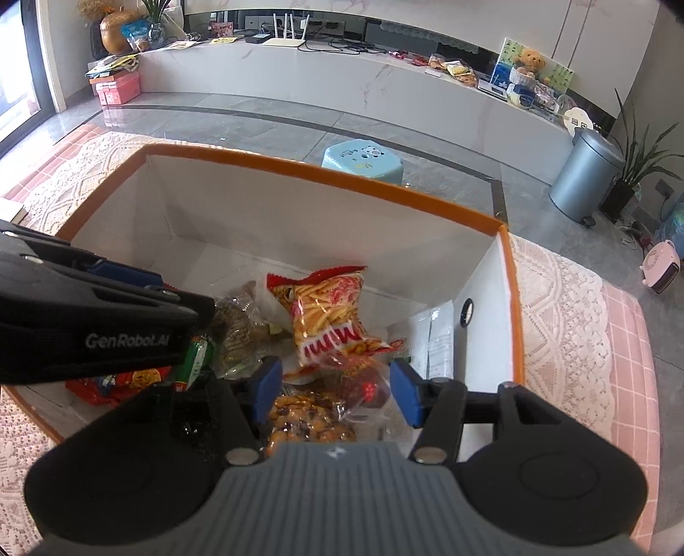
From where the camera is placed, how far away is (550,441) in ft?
0.176

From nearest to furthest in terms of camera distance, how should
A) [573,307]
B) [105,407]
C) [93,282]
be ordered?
[93,282]
[105,407]
[573,307]

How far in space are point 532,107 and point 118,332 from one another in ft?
5.536

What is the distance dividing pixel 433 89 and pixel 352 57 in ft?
1.295

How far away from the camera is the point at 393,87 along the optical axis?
1.253 m

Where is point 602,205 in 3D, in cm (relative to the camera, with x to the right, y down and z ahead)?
(147.4, -46.5, 128.3)

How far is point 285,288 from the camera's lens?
24.7 centimetres

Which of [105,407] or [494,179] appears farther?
[494,179]

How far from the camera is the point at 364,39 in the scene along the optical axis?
135.1cm

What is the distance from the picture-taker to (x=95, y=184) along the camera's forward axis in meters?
0.358

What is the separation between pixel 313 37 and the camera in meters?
1.291

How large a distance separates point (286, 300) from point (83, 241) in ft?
0.557

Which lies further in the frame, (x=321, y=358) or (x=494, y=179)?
(x=494, y=179)

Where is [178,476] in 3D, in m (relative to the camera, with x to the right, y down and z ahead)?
(-0.030, 0.035, 0.047)

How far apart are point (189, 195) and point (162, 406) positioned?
0.751 feet

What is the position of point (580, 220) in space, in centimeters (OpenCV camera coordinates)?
(114.4, -31.9, 116.9)

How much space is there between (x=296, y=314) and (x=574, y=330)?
0.319m

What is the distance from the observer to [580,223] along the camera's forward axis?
46.31 inches

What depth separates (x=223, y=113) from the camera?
53.18 inches

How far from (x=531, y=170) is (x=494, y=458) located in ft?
5.511

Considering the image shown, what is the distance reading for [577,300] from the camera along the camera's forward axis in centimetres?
32.9

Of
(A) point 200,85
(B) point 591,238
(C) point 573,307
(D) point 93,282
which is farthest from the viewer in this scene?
(A) point 200,85

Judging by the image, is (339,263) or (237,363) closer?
(237,363)
